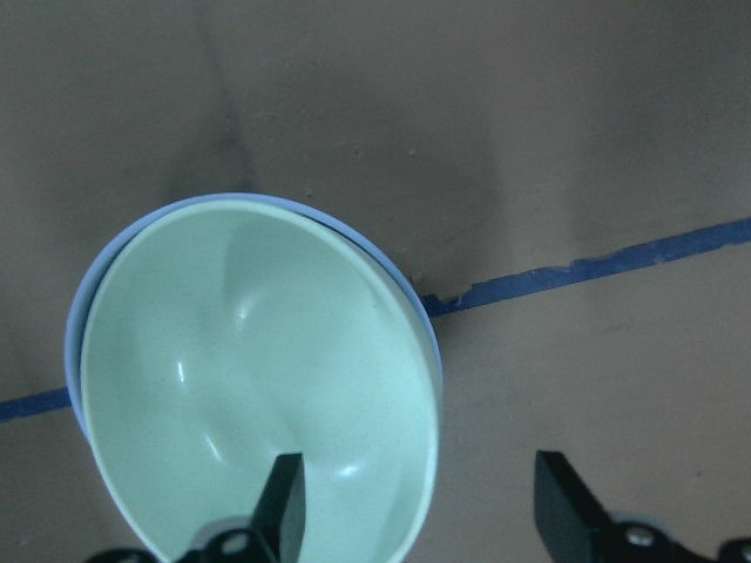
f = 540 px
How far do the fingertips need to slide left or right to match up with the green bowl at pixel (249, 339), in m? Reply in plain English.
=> The sideways correction needed to align the end effector with the green bowl is 0.066 m to the left.
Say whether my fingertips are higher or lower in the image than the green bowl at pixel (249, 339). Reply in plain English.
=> The fingertips are lower in the image.
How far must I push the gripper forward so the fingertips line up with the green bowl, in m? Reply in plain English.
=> Depth-wise, along the approach, the green bowl lies in front of the fingers by 0.071 m.
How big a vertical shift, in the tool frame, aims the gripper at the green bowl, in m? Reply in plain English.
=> Relative to where the jaws point in the wrist view, the green bowl is 0.028 m up.
